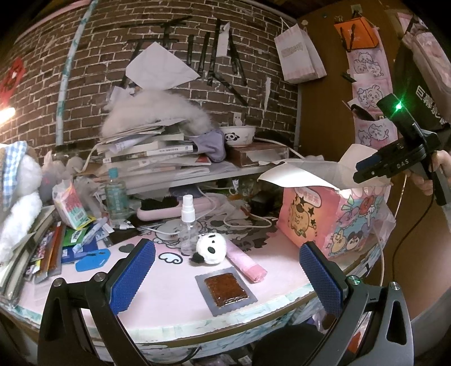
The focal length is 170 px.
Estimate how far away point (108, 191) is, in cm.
31.6
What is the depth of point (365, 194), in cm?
19.8
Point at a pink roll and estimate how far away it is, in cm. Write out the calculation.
Location: (247, 265)
Endpoints: (236, 268), (248, 255)
Span in the image = √((248 - 236)² + (268 - 255)²) = 18 px
Physical span ≈ 2.6 cm
Depth = focal length · physical span / span in the image = 170 · 2.6 / 18 = 24.6 cm
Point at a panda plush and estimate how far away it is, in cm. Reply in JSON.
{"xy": [210, 249], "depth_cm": 24.6}
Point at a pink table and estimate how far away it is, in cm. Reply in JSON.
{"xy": [158, 293], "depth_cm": 18.3}
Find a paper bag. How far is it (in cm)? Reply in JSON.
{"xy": [333, 222], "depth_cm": 21.0}
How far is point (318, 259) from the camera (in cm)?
8.4
